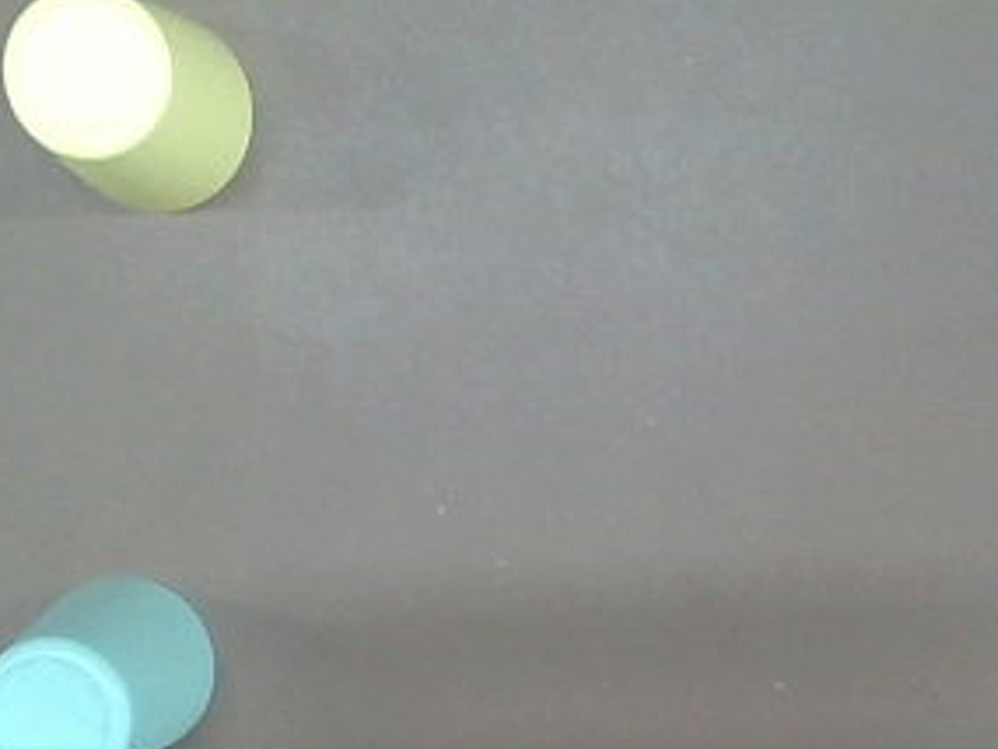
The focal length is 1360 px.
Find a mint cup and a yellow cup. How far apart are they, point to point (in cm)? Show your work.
Mint cup: at (110, 680), depth ~ 47.6 cm
Yellow cup: at (124, 89), depth ~ 44.7 cm
Offset across the image ~ 19.9 cm
Depth offset = 47.6 - 44.7 = 2.9 cm
Straight-line distance = sqrt(offset across the image**2 + depth offset**2) = sqrt(19.9**2 + 2.9**2) = 20.1 cm
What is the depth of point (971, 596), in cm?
55.1
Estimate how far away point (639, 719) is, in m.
0.560
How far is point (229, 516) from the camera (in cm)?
55.2
